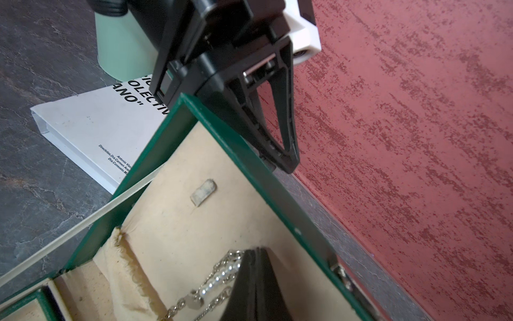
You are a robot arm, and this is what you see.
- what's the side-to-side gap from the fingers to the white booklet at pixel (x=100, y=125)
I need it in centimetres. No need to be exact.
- left by 19 centimetres
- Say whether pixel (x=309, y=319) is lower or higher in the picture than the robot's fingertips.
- lower
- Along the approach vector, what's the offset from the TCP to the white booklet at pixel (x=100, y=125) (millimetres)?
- approximately 150 millimetres
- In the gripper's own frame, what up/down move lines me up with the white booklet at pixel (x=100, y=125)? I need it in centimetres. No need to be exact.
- up by 2 centimetres
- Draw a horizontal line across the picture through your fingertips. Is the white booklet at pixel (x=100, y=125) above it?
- yes
